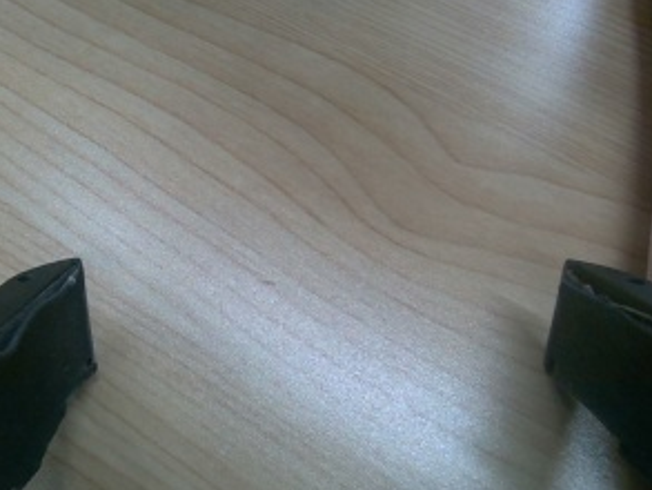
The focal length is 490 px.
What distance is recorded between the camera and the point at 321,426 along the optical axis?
106 mm

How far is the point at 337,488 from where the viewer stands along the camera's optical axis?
101mm

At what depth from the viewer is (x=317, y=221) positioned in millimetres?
127

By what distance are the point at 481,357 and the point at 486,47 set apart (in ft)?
0.310

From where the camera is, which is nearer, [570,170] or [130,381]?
[130,381]

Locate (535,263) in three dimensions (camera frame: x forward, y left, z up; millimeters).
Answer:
(127, -52, -5)

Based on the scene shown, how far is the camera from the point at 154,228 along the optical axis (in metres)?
0.119

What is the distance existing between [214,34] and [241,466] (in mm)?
123

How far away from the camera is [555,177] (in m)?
0.137

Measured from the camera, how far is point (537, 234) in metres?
0.131

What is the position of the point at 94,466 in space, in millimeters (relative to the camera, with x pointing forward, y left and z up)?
(96, 49, -47)

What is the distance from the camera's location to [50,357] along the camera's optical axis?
70 millimetres

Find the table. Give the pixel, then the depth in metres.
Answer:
[272,206], 0.127 metres

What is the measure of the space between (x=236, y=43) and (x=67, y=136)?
5.8cm

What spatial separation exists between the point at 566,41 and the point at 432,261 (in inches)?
3.60

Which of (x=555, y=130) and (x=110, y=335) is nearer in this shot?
(x=110, y=335)

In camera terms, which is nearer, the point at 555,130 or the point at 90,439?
the point at 90,439

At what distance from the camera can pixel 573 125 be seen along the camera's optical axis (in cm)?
14.5
